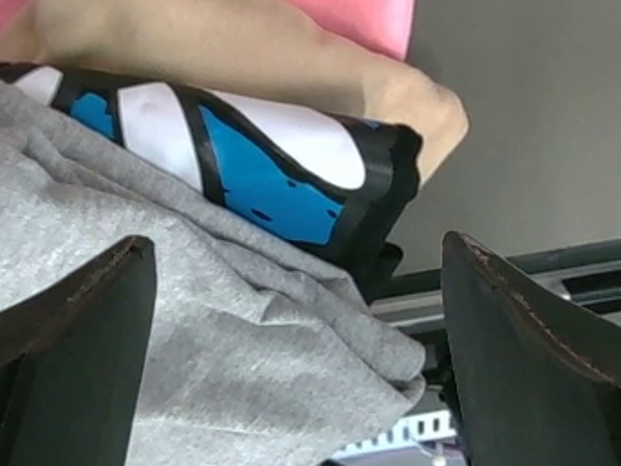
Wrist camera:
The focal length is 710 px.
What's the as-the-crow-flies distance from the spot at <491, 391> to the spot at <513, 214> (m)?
0.279 m

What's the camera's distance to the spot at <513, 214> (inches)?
14.9 in

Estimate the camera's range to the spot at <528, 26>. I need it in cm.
30.2 cm

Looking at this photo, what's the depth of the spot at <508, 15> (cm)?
29.7 cm

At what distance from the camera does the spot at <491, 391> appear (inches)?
4.4 in

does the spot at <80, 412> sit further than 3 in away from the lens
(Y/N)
Y

